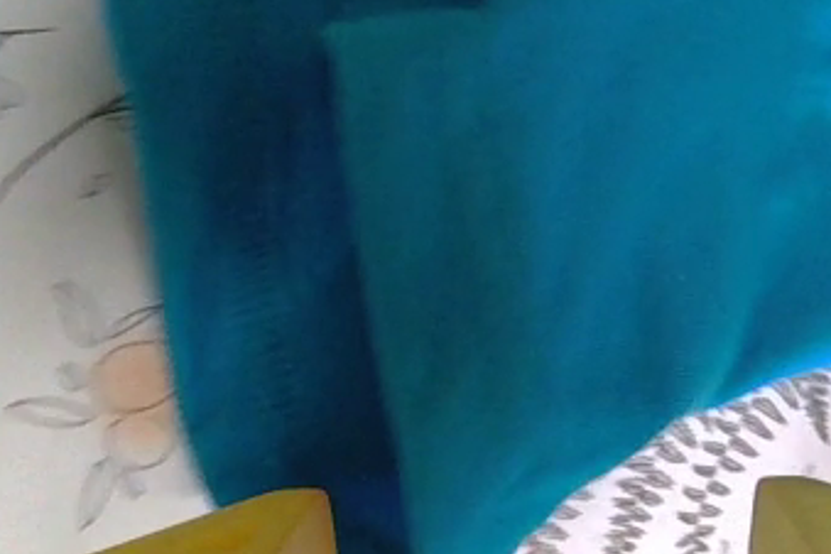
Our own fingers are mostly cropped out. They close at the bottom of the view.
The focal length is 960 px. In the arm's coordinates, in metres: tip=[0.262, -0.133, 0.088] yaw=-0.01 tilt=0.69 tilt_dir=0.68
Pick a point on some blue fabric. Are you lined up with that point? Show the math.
Blue fabric: pixel (660, 3)
Where the gripper would land if it went straight down: (308, 387)
Error right in the image ≈ 0.060 m
Error up in the image ≈ 0.063 m
Image right, in the arm's axes = (cos(yaw), sin(yaw)) = (cos(-0.01), sin(-0.01)) = (1.000, -0.010)
Image up, in the arm's axes = (-sin(yaw), cos(yaw)) = (0.010, 1.000)
Move = error right · image right + error up · image up = 0.060 · (1.000, -0.010) + 0.063 · (0.010, 1.000) = (0.061, 0.062) m
Target = tip + move = (0.262, -0.133) + (0.061, 0.062) = (0.323, -0.071) m
Length of the move = √(0.061² + 0.062²) = 0.087 m
Lined up (within 0.02 m)? 0.087 ≥ 0.02, so no
